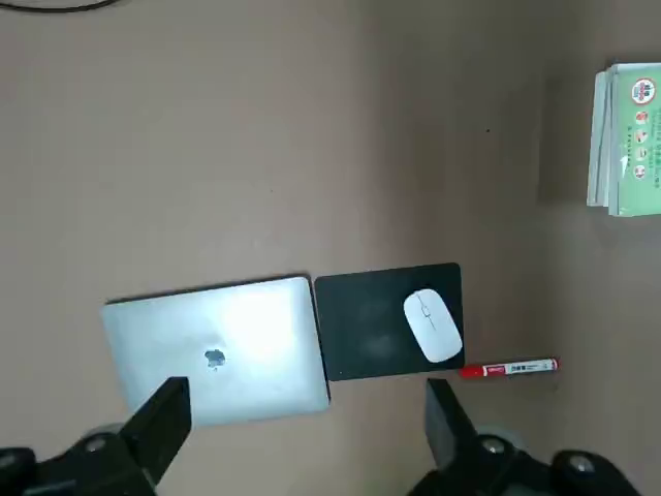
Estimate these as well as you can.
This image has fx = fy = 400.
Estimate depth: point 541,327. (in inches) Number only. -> 23.0
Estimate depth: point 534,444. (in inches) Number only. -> 24.5
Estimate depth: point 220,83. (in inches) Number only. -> 20.5
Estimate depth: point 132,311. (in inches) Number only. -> 22.6
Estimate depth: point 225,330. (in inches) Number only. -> 22.7
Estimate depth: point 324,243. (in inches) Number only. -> 22.1
